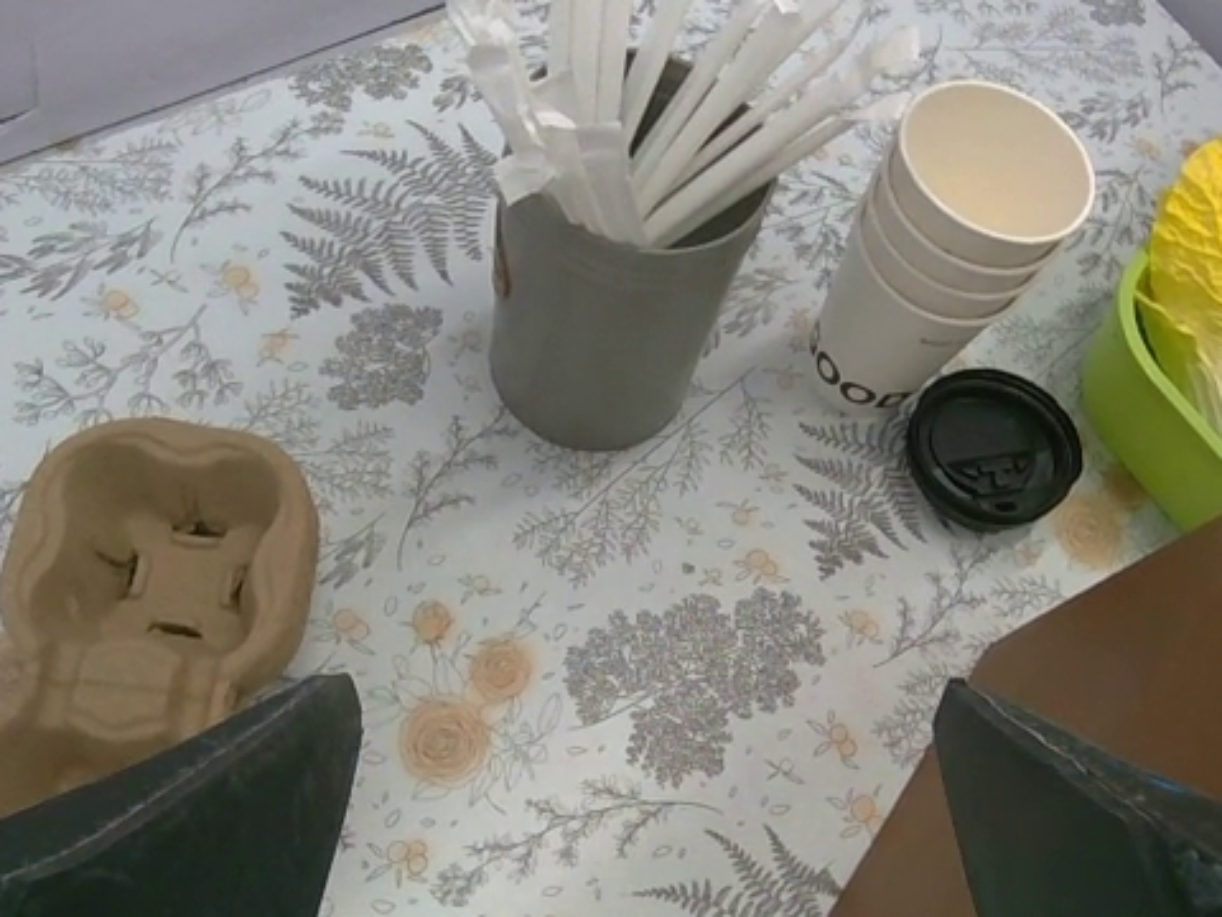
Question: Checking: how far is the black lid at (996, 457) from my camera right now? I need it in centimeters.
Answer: 53.7 centimetres.

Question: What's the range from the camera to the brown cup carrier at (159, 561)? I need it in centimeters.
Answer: 41.4 centimetres.

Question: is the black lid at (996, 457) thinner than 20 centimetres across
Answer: Yep.

